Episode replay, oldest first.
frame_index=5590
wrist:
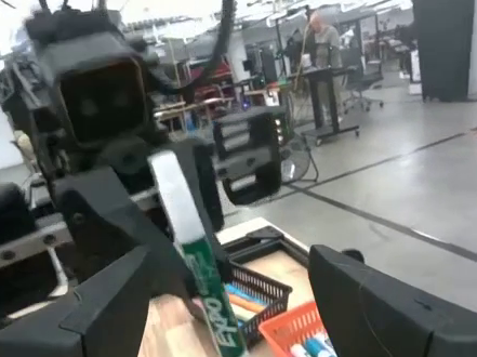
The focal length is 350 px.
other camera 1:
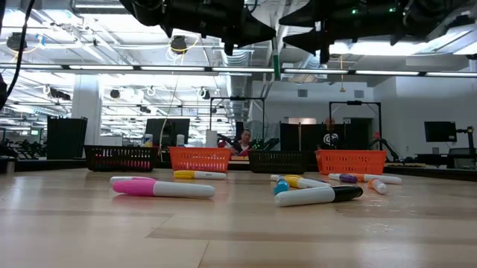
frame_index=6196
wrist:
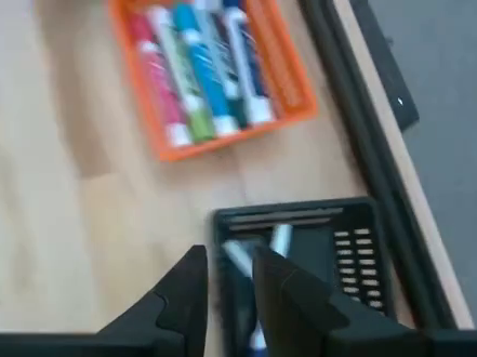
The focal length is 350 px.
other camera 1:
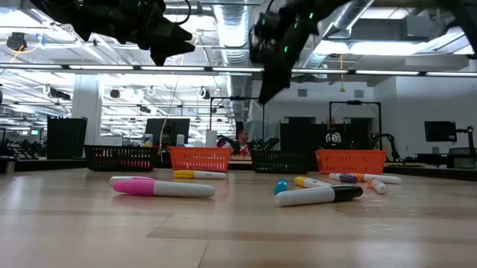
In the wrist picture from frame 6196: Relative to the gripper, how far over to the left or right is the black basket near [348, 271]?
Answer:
right 0.102 m
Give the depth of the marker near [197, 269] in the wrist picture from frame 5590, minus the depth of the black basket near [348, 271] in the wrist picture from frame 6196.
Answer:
-0.140 m
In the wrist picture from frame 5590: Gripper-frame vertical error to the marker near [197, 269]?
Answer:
down 0.009 m
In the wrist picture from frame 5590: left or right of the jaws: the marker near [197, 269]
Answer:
left
